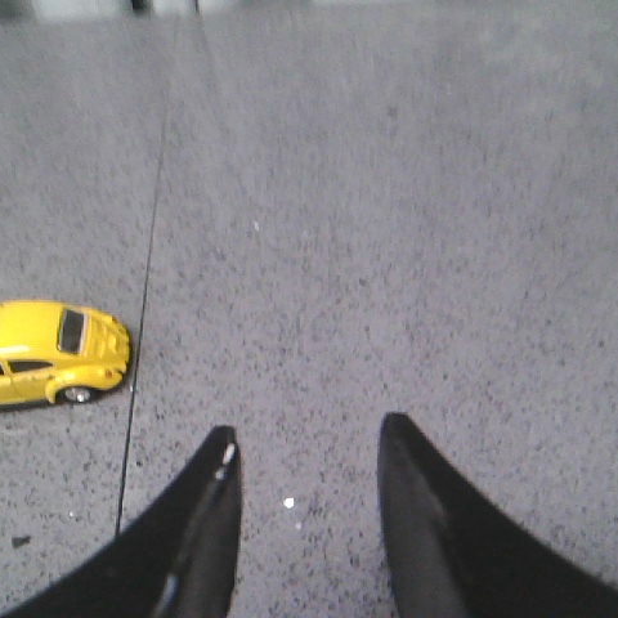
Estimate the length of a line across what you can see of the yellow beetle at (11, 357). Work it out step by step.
Real span ≈ 4.9 cm
Edges: (4, 303), (18, 405)
Apparent span = sqrt((18 - 4)^2 + (405 - 303)^2) = 103 px
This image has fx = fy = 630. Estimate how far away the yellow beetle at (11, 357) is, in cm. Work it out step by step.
Distance from the camera = focal length * real span / apparent span = 630 * 4.9 / 103 = 30.0 cm
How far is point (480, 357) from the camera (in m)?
0.322
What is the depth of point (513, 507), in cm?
27.1
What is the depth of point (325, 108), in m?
0.473
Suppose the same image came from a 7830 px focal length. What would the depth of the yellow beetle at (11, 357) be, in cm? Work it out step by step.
Distance from the camera = focal length * real span / apparent span = 7830 * 4.9 / 103 = 372.5 cm
